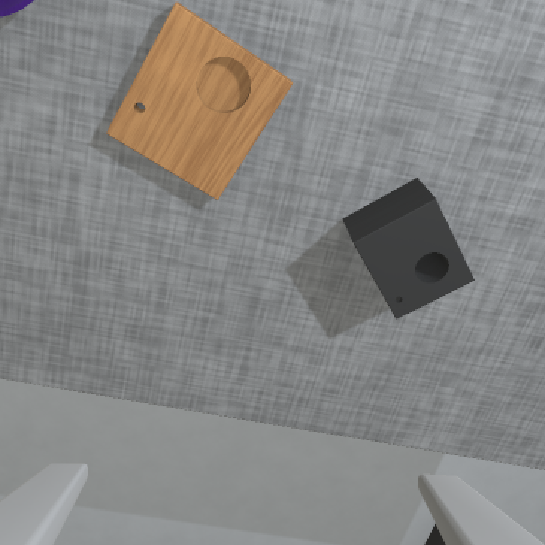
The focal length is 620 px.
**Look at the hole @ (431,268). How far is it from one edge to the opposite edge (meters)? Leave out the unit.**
0.02

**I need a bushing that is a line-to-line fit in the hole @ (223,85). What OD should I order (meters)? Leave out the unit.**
0.03

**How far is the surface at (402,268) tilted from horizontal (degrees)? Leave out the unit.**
0

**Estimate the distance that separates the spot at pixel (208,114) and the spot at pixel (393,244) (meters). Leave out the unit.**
0.14

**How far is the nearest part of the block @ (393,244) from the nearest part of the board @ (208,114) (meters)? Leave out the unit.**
0.08

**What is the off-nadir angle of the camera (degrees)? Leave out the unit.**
26

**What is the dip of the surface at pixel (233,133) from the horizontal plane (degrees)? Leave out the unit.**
0

